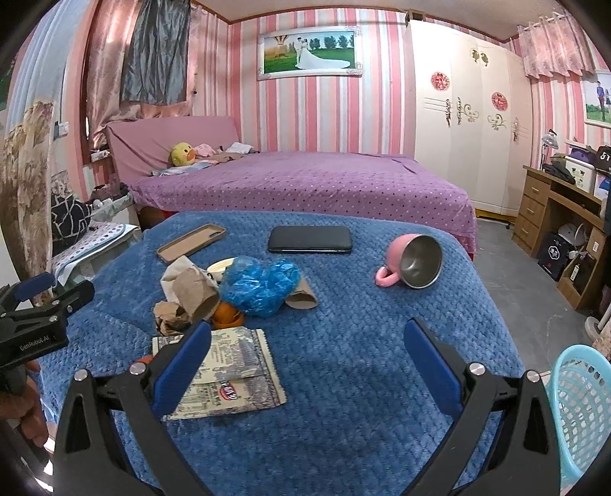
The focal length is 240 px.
1. If this photo were flipped left-to-right, would the black wallet be to the right or left of the pink mug?
right
2. Camera's view: is rightward or leftward the way to push the pink mug so it ends up touching the black wallet?
leftward
